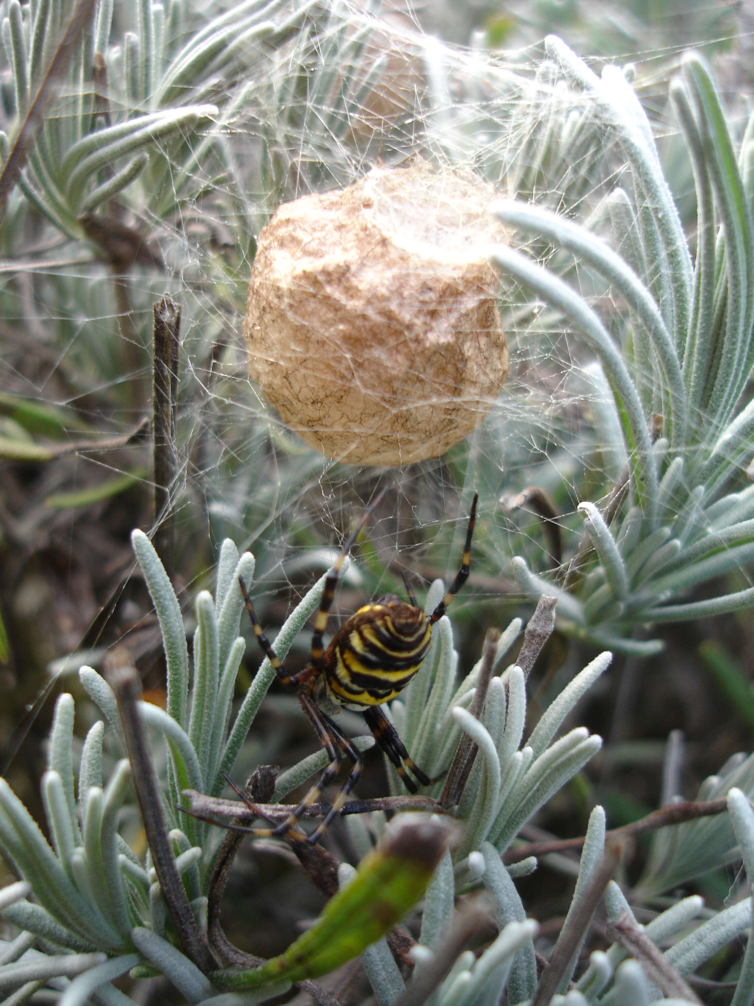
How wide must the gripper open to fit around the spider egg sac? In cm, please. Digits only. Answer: 2.2
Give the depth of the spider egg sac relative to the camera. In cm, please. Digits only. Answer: 6.9
